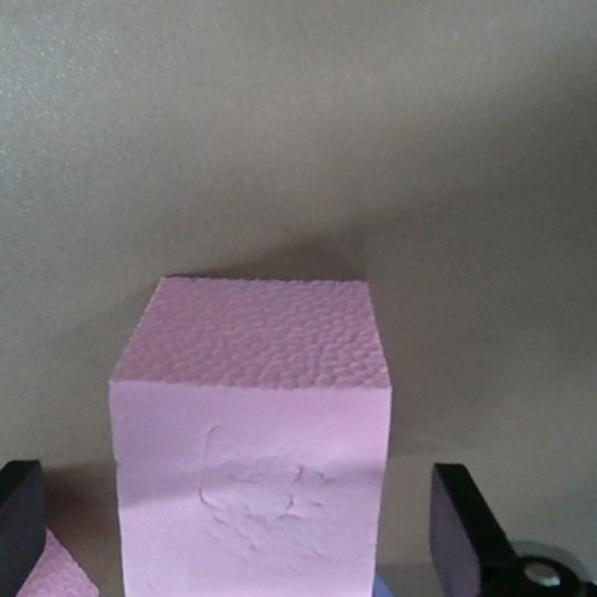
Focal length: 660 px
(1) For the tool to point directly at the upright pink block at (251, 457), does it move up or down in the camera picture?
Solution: Up
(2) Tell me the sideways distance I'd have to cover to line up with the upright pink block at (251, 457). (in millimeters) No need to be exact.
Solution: 5 mm right
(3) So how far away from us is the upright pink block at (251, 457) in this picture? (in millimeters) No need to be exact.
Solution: 144 mm
